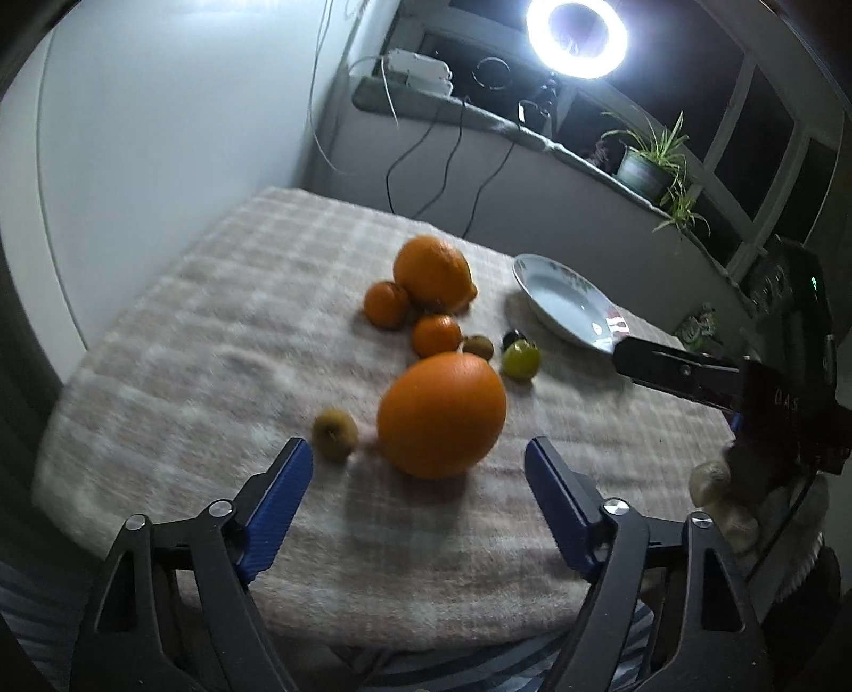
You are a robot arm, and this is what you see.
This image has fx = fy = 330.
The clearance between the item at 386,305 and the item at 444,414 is 0.086 meters.
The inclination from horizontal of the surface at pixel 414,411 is 47 degrees.
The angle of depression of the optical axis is 40 degrees.
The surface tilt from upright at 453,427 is 45 degrees.
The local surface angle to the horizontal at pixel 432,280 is 72 degrees.
